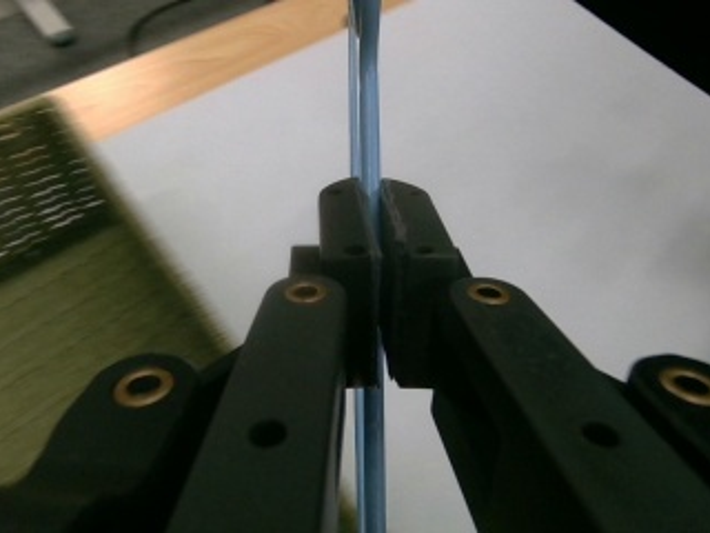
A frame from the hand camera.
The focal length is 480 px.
For this photo, is the surface at (151, 27) or the surface at (511, 247) closer to the camera?
Answer:
the surface at (511, 247)
Is the surface at (460, 403) at less than 200 mm from the camera?
Answer:
yes
Which one is farther, camera-wise: the surface at (633, 247) or the surface at (391, 287)?
Answer:
the surface at (633, 247)
